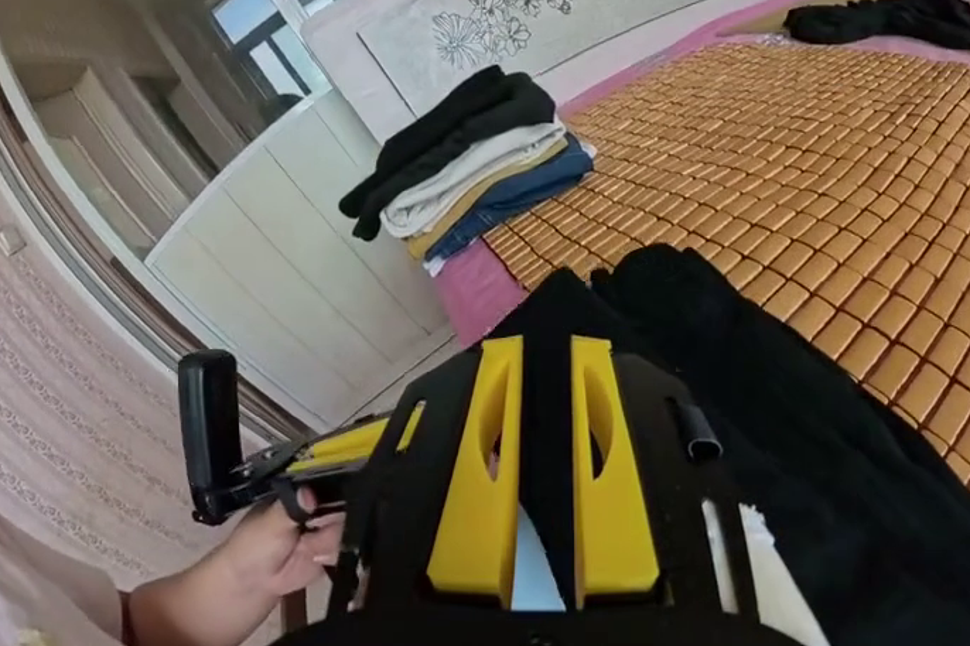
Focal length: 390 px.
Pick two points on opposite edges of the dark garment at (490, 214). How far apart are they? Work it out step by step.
Actual size ≈ 29.3 cm
Opposite edges: (424, 259), (585, 151)
Apparent size = sqrt((585 - 424)^2 + (259 - 151)^2) = 194 px
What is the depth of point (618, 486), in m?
0.07
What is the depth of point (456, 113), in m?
0.51
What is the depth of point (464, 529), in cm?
6.5
